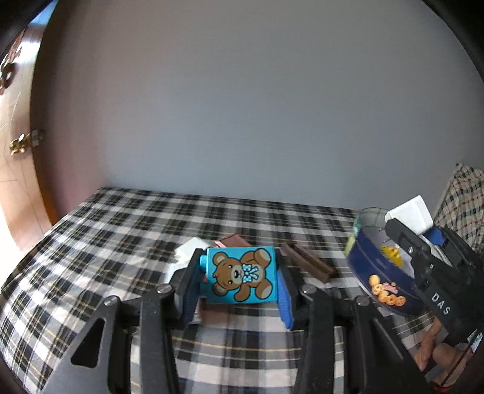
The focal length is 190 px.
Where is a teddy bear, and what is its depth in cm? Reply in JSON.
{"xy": [244, 274], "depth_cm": 9.5}
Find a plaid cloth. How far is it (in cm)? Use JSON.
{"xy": [116, 244], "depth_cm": 27.2}
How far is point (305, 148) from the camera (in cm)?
40.6
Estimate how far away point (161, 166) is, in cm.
44.1
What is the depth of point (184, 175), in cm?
45.0
